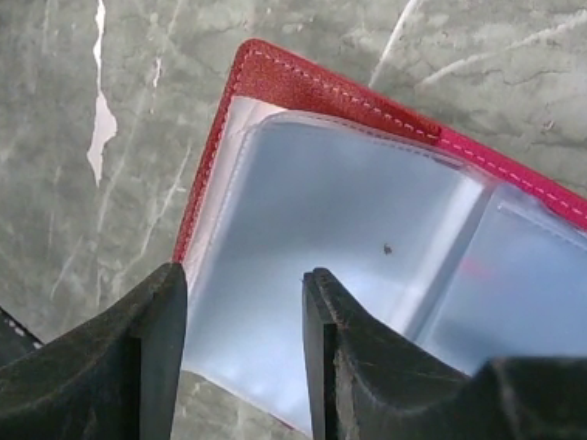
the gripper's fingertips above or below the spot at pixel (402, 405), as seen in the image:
above
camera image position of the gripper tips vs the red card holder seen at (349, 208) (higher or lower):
lower
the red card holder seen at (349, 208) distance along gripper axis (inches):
0.6
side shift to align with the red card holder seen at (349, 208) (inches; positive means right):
0.9
